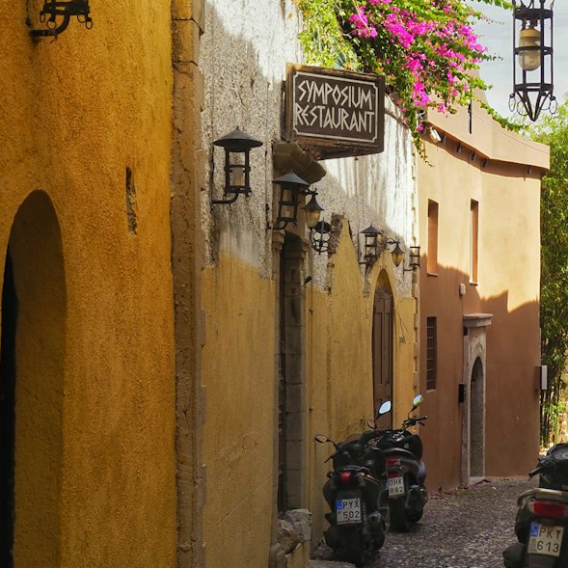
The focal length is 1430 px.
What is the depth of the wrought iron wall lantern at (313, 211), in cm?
1104.7
